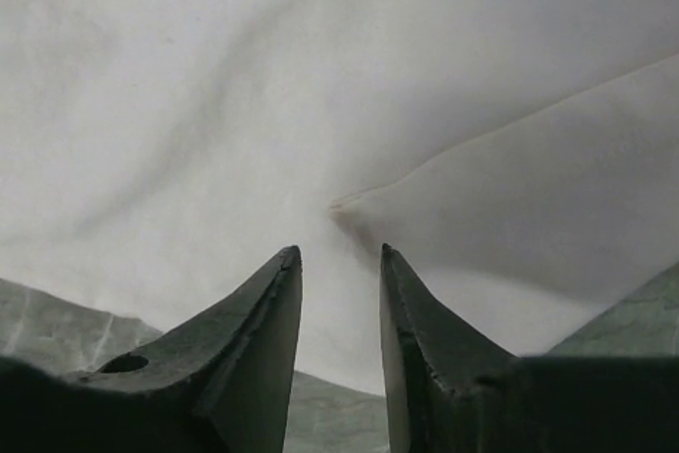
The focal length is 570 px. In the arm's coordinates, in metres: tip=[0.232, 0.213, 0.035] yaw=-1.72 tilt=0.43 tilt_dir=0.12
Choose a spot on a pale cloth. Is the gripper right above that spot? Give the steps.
Pale cloth: pixel (159, 54)
Going straight down, the gripper lands at: (352, 218)
Offset right in the picture ≈ -0.051 m
Offset up in the picture ≈ 0.049 m
Picture right, in the arm's axes = (cos(yaw), sin(yaw)) = (cos(-1.72), sin(-1.72)) = (-0.149, -0.989)
Picture up, in the arm's axes = (-sin(yaw), cos(yaw)) = (0.989, -0.149)
Move = offset right × picture right + offset up × picture up = -0.051 × (-0.149, -0.989) + 0.049 × (0.989, -0.149) = (0.056, 0.043) m
Goal = tip + move = (0.232, 0.213) + (0.056, 0.043) = (0.288, 0.256) m
Length of the move = √(0.056² + 0.043²) = 0.071 m
Lined up (within 0.02 m)? 0.071 ≥ 0.02, so no
